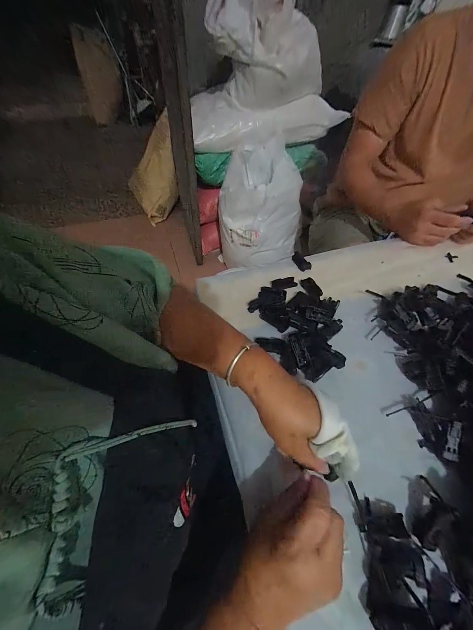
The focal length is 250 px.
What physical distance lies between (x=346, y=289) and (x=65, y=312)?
44.4 centimetres

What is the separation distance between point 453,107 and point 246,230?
0.644 m

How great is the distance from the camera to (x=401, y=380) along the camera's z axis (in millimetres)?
371

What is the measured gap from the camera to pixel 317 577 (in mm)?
204

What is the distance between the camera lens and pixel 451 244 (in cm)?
56.3

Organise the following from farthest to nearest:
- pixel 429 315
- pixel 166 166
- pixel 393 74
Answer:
pixel 166 166 → pixel 393 74 → pixel 429 315

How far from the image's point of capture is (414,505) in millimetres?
284

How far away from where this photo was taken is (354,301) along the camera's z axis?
0.462 metres

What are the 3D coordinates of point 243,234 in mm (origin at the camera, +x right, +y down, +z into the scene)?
(28, -327, 1024)

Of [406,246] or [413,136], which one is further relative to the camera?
[413,136]

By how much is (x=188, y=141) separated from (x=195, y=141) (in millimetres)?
228

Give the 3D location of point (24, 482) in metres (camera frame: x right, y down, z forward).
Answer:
(-0.128, 0.101, 0.152)

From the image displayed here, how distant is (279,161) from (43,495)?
3.973 feet

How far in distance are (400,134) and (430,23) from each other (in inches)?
7.40

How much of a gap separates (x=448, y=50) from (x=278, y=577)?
898 mm

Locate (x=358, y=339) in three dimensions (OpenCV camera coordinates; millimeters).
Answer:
(199, 40, 413)

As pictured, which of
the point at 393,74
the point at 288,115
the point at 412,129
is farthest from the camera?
the point at 288,115

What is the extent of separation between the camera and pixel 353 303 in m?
0.460

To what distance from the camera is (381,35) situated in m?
0.968

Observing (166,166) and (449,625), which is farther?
(166,166)

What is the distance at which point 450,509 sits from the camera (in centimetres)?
26.0

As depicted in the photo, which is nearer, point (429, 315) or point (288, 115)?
point (429, 315)

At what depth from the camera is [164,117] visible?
1209mm
